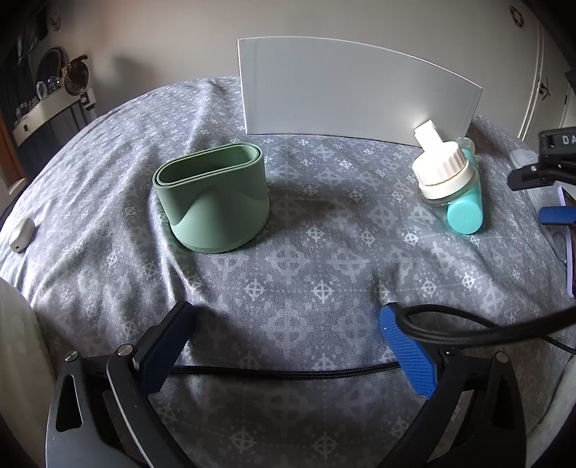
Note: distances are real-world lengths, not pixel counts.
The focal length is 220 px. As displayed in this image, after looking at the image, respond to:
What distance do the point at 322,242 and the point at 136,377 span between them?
111 mm

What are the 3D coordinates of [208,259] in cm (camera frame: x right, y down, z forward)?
(-4.2, 0.9, 11.5)

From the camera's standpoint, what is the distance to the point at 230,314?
0.098m

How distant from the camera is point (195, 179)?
0.323ft

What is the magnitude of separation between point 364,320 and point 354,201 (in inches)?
3.23

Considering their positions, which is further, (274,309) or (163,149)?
(163,149)

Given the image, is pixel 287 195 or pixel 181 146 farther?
pixel 181 146

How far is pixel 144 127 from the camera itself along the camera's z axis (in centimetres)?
24.2

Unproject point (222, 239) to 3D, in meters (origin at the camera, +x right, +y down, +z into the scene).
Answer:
(-0.033, -0.001, 0.114)

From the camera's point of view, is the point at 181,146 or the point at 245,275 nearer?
the point at 245,275

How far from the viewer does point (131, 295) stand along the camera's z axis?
0.098 meters

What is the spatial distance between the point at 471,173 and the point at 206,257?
0.189 m

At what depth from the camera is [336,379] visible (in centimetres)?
8.0

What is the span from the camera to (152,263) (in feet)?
0.364

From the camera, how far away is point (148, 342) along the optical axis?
6.7 centimetres

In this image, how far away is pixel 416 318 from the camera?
0.096 metres

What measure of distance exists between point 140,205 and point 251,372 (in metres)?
0.135

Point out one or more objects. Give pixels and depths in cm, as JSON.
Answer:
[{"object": "teal bottle", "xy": [464, 212], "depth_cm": 11.9}, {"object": "white box", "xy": [353, 94], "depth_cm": 17.0}, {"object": "grey patterned bedspread", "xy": [324, 252], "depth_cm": 12.0}, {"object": "white cap", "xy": [443, 173], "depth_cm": 12.3}, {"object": "green oval holder", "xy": [216, 202], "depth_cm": 10.6}]
